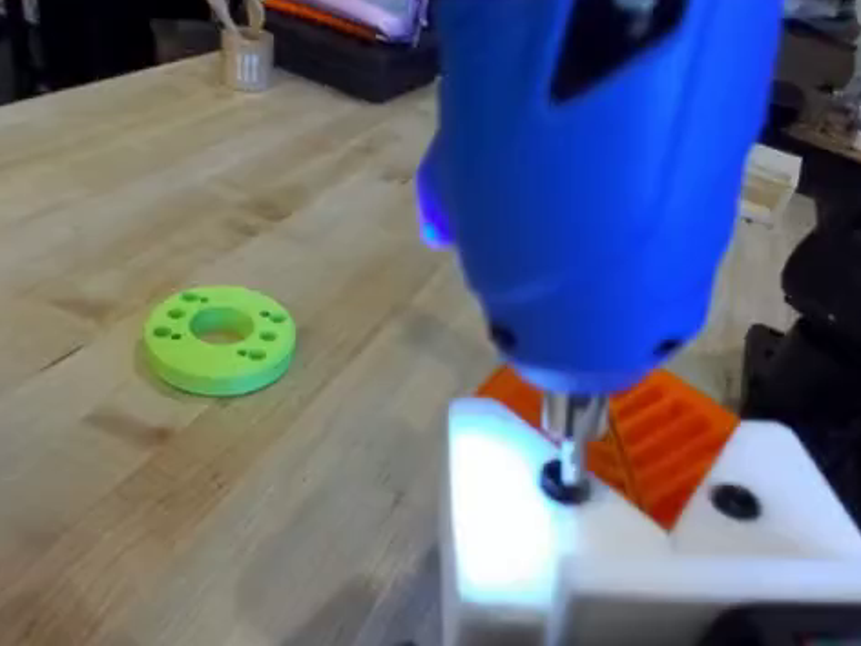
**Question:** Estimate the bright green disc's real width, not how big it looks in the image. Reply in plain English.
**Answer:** Maybe 0.09m.

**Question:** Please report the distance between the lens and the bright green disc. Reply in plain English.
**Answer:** That's 0.43m.

